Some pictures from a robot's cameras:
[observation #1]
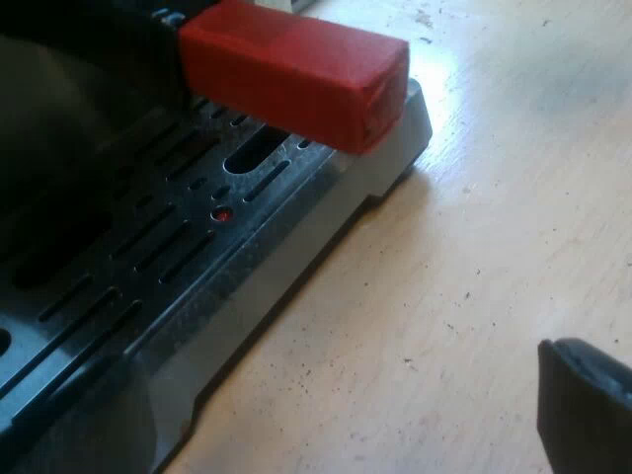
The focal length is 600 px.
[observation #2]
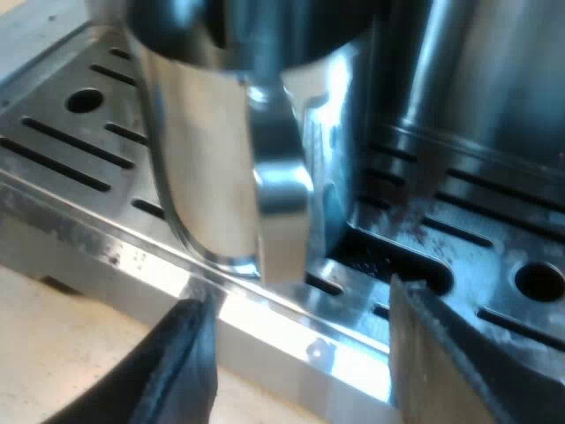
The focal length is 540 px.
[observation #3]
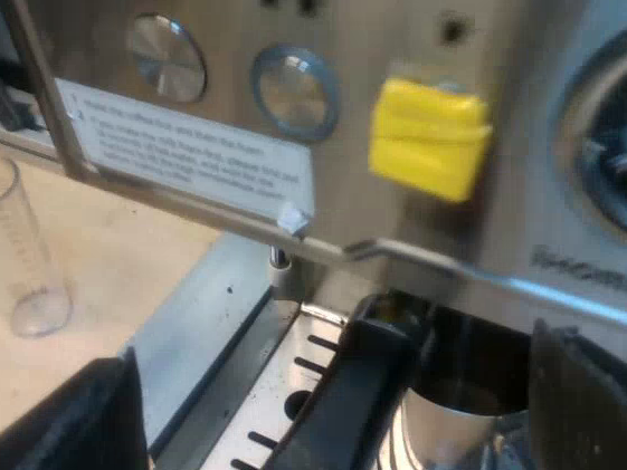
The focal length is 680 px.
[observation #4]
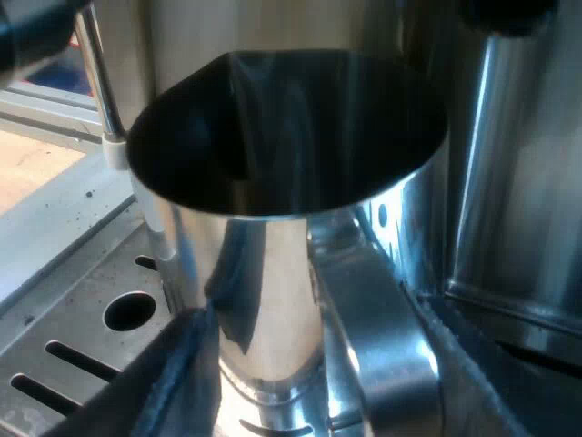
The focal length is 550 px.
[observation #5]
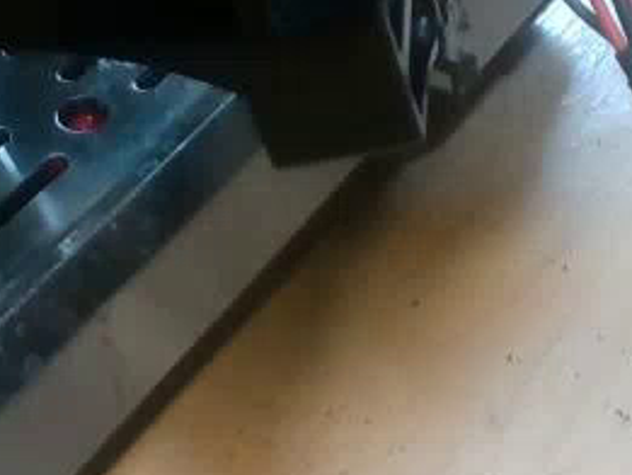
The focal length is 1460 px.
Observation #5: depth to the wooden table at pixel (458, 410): 31.5cm.
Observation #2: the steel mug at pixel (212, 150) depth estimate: 15.6cm.
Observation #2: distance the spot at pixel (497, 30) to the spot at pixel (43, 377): 23.6cm.
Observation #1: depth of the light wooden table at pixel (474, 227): 35.3cm.
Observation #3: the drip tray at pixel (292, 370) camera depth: 35.6cm.
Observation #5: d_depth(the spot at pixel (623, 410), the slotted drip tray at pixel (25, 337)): 5.2cm.
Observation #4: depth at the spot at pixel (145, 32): 20.2cm.
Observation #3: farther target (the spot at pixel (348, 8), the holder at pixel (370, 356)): The holder at pixel (370, 356).
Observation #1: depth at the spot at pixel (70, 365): 24.1cm.
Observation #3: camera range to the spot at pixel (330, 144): 14.4cm.
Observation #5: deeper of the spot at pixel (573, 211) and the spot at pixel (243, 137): The spot at pixel (573, 211).
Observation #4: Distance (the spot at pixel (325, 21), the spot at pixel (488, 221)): 8.4cm.
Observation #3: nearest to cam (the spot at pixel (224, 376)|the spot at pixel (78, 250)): The spot at pixel (224, 376).
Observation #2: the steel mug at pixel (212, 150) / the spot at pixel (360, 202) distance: 9.0cm.
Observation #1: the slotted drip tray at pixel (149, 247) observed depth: 28.3cm.
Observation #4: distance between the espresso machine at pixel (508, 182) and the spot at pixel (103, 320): 15.2cm.
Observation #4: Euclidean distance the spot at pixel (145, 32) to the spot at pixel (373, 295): 15.0cm.
